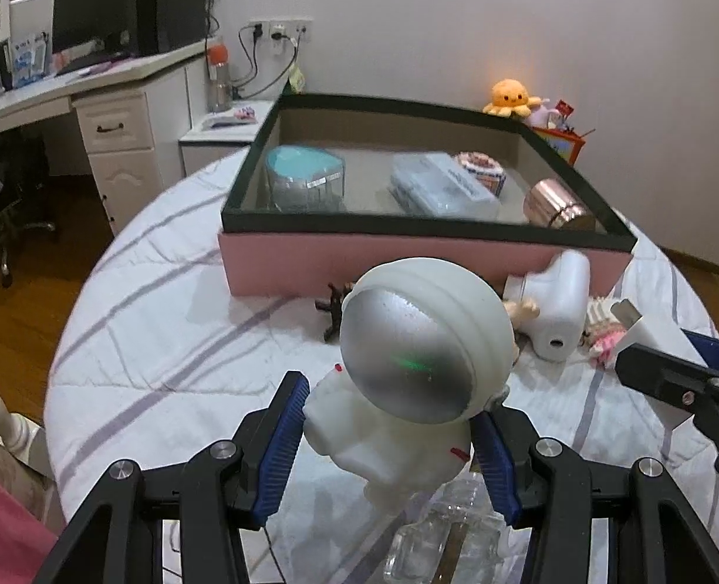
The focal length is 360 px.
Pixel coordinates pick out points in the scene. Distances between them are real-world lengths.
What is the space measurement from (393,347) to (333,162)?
0.219 m

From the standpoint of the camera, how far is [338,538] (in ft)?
0.406

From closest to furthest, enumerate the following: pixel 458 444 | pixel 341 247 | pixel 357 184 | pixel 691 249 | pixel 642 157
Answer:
pixel 458 444, pixel 341 247, pixel 357 184, pixel 642 157, pixel 691 249

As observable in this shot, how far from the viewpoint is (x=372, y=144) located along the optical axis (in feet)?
1.227

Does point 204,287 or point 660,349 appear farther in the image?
point 204,287

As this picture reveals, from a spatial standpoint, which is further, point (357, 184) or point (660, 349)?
point (357, 184)

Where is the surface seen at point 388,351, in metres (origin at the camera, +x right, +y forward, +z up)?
(0.006, 0.078, -0.013)

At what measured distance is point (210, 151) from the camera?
3.445ft

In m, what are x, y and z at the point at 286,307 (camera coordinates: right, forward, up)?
(-0.043, 0.211, -0.009)

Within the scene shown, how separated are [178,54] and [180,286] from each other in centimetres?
108.6

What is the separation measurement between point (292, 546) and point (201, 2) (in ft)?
4.863

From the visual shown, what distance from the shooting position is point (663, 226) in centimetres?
147.0

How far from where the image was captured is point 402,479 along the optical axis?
88mm

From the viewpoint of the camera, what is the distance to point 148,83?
0.771 m

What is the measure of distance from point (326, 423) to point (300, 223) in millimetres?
114

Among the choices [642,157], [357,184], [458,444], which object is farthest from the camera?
[642,157]

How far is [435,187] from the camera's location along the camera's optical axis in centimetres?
25.9

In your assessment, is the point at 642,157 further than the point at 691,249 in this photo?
No

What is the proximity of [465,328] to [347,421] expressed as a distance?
0.046 metres

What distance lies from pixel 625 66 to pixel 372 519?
67.54 inches

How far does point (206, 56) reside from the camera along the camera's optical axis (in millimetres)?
1025

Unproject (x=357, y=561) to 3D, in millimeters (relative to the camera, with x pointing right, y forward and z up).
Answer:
(-3, 117, -109)

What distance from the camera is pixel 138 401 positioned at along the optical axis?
15.5 centimetres
